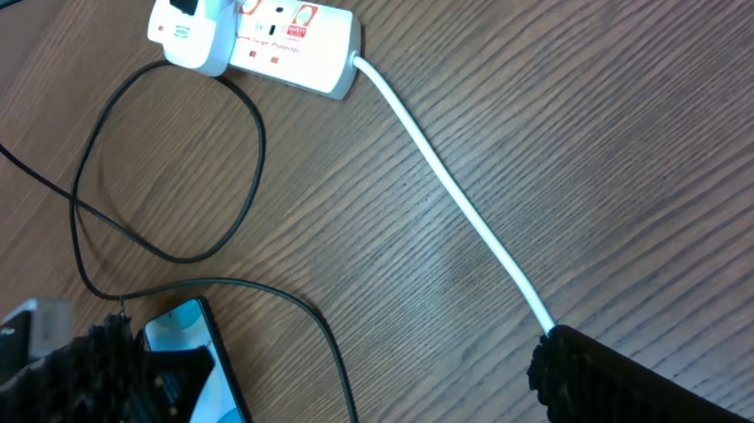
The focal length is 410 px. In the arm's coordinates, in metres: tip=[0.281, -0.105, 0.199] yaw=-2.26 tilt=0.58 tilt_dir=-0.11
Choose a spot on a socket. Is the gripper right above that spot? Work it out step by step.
Socket: pixel (290, 39)
Going straight down, the gripper lands at: (449, 258)
Offset right in the picture ≈ -0.116 m
Offset up in the picture ≈ 0.167 m
Picture right, in the arm's axes = (cos(yaw), sin(yaw)) = (cos(-2.26), sin(-2.26)) = (-0.636, -0.772)
Picture up, in the arm's axes = (-sin(yaw), cos(yaw)) = (0.772, -0.636)
Move = offset right × picture right + offset up × picture up = -0.116 × (-0.636, -0.772) + 0.167 × (0.772, -0.636) = (0.203, -0.017) m
Goal = tip + move = (0.281, -0.105) + (0.203, -0.017) = (0.484, -0.122) m
Length of the move = √(0.203² + (-0.017)²) = 0.204 m
Lined up (within 0.02 m)? 0.204 ≥ 0.02, so no
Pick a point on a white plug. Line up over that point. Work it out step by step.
White plug: pixel (190, 34)
Going straight down, the gripper lands at: (449, 258)
Offset right in the picture ≈ -0.188 m
Offset up in the picture ≈ 0.170 m
Picture right, in the arm's axes = (cos(yaw), sin(yaw)) = (cos(-2.26), sin(-2.26)) = (-0.636, -0.772)
Picture up, in the arm's axes = (-sin(yaw), cos(yaw)) = (0.772, -0.636)
Move = offset right × picture right + offset up × picture up = -0.188 × (-0.636, -0.772) + 0.170 × (0.772, -0.636) = (0.251, 0.037) m
Goal = tip + move = (0.281, -0.105) + (0.251, 0.037) = (0.532, -0.068) m
Length of the move = √(0.251² + 0.037²) = 0.254 m
Lined up to begin with (within 0.02 m)? 0.254 ≥ 0.02, so no
